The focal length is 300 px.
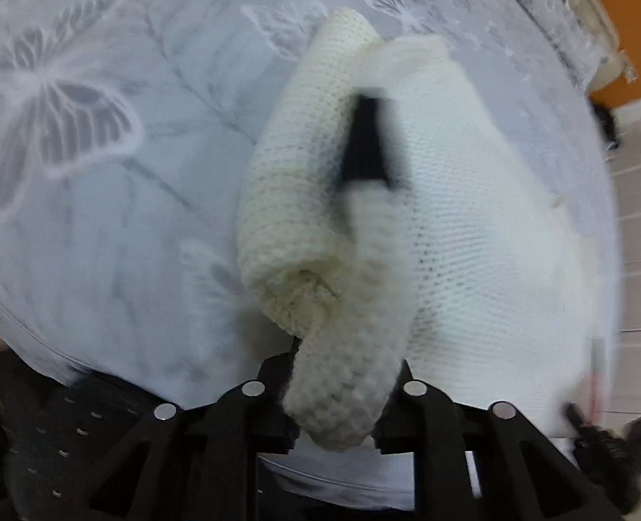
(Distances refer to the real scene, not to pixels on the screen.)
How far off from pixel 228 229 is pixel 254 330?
4.5cm

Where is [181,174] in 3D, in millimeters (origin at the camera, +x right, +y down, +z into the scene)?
(-61, -38, 117)

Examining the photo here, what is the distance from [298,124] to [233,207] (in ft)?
0.154

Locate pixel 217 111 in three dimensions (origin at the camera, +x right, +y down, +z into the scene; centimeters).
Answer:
(-5.1, -7.3, 12.6)

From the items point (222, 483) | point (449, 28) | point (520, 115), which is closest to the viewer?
point (222, 483)

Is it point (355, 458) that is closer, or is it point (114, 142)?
point (114, 142)

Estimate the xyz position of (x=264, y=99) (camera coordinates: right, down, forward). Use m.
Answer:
(-0.031, -0.085, 0.138)

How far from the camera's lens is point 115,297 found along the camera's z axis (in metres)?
0.100

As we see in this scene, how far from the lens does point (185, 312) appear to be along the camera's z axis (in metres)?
0.112

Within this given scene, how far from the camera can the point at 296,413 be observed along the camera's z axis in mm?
74

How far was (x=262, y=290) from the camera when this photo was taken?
0.095 meters

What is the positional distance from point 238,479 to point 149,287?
0.086m

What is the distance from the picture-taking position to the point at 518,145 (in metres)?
0.263

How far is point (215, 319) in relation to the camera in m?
0.117

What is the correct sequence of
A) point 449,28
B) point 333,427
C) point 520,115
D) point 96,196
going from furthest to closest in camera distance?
point 520,115 > point 449,28 > point 96,196 > point 333,427

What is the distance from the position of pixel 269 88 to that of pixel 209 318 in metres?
0.121

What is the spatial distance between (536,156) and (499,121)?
97 mm

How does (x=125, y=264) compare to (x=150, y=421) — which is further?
(x=125, y=264)

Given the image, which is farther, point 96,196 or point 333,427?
point 96,196

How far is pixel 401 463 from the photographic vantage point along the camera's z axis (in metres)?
0.151

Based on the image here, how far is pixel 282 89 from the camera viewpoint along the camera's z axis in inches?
5.63

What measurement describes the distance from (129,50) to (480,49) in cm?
39.6

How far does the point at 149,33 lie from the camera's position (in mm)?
110
